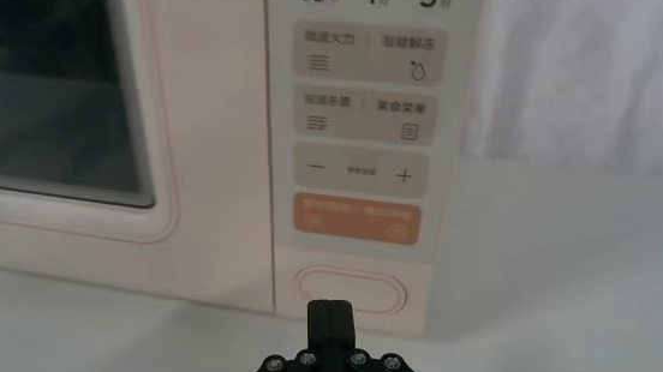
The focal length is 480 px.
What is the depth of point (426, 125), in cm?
19.0
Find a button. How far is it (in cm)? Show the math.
Position in the image: (353, 291)
Edges: (296, 282), (406, 299)
Size in pixels = √((406 − 296)² + (299 − 282)²) = 111 px
Actual size ≈ 5.6 cm
Depth = focal length × actual size / size in pixels = 480 × 5.6 / 111 = 24.2 cm
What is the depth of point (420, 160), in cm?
19.7
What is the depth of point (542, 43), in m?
0.46
